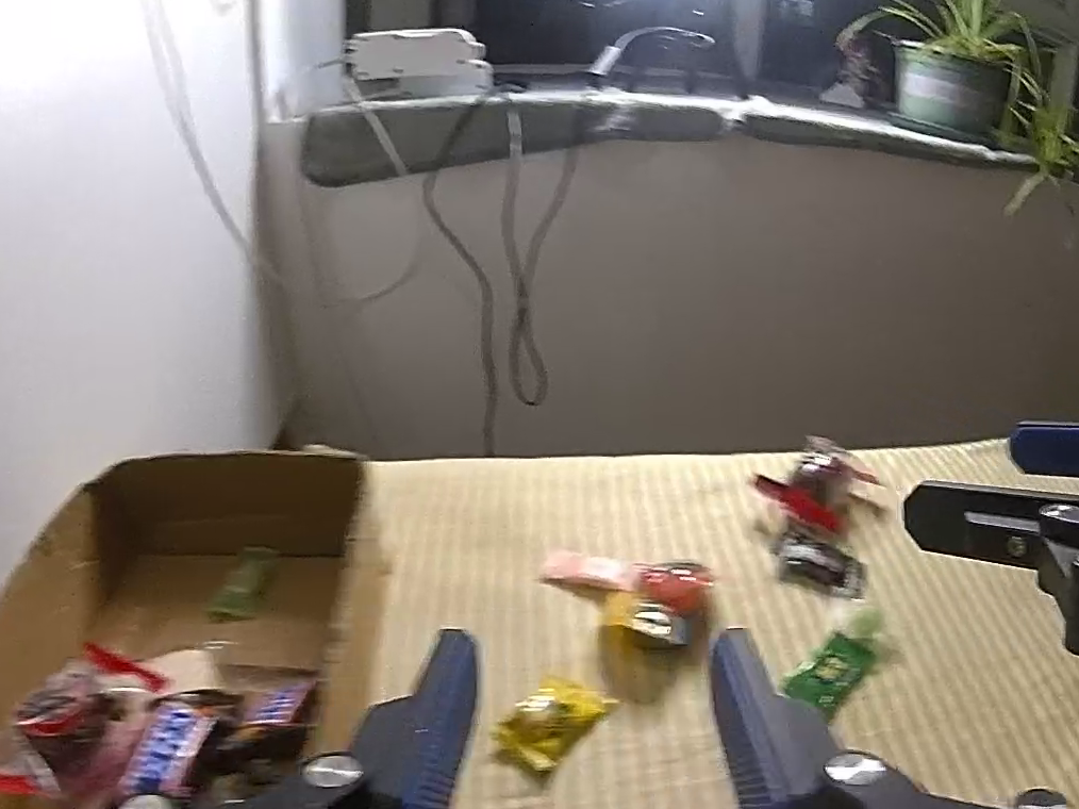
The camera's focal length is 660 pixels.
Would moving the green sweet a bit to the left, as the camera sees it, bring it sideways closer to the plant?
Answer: No.
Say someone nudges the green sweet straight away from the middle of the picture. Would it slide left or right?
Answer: Left.
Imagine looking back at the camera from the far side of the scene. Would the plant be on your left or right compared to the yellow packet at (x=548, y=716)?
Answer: Left.
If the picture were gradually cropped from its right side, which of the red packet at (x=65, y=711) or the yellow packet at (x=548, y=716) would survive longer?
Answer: The red packet.
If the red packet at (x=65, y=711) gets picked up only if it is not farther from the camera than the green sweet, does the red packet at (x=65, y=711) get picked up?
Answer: Yes.
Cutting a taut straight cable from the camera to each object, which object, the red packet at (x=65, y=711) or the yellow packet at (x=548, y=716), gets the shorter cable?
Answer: The red packet.
